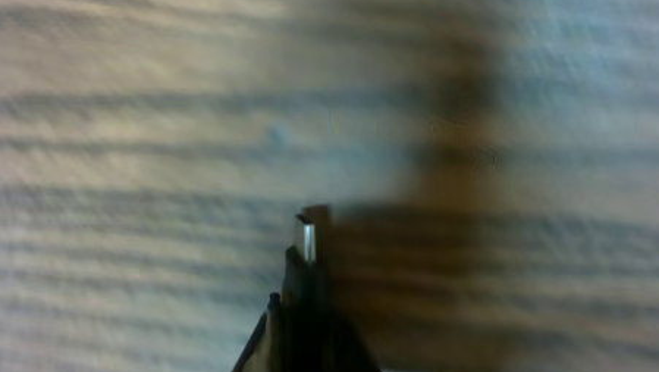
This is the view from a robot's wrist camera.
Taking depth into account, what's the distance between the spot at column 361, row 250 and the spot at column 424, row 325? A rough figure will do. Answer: Approximately 2 cm.
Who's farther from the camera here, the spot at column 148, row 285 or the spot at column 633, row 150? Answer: The spot at column 148, row 285.
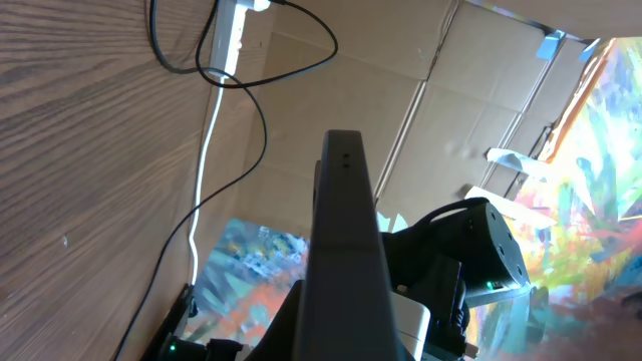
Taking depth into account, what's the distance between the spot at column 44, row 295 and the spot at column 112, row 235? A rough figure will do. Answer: Approximately 8 cm.
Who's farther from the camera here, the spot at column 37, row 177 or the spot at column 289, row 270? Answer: The spot at column 289, row 270.
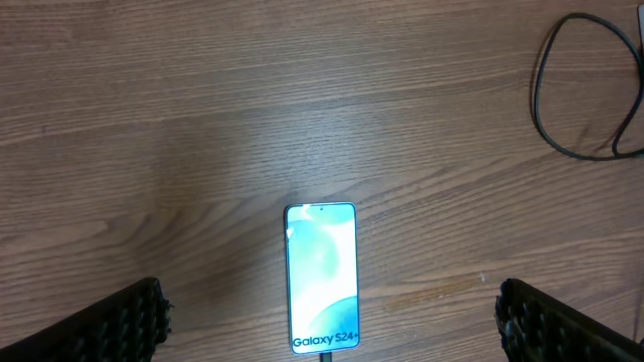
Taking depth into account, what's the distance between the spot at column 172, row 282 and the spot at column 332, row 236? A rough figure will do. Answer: Approximately 17 cm.
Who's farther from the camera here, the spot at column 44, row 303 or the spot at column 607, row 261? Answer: The spot at column 607, row 261.
